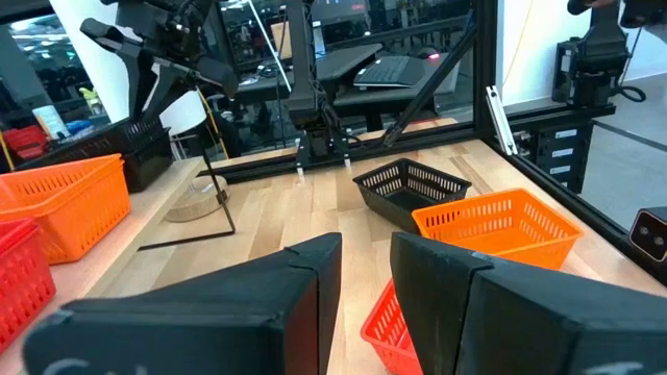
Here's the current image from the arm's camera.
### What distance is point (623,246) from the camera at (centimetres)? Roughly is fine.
38 cm

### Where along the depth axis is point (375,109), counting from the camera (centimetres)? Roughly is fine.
100 cm

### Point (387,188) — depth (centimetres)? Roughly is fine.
60 cm

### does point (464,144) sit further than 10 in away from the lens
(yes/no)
yes

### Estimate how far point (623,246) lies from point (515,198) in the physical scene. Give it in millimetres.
124 mm

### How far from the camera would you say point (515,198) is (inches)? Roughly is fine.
17 in

